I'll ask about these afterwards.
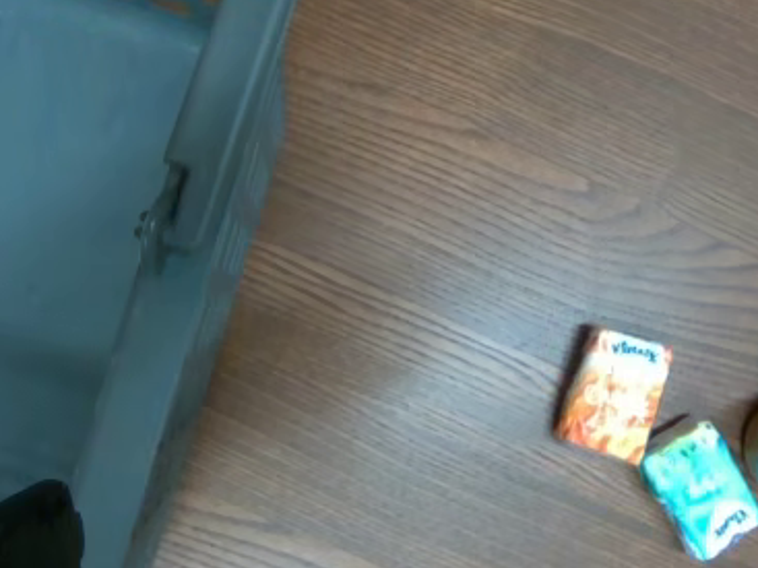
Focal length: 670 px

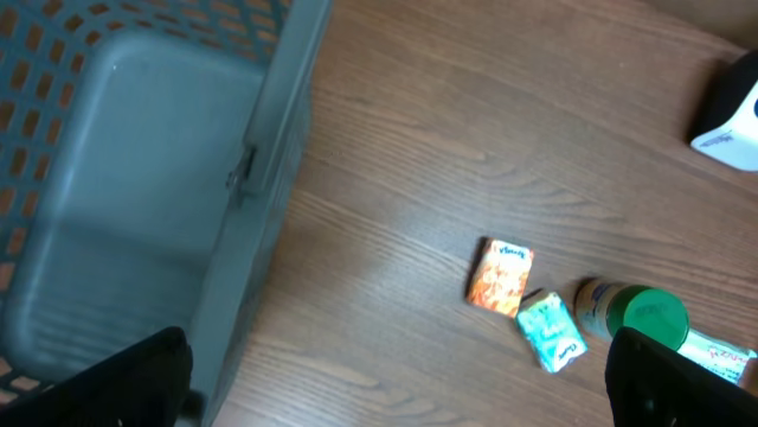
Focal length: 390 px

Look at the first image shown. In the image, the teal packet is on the right.
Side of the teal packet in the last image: right.
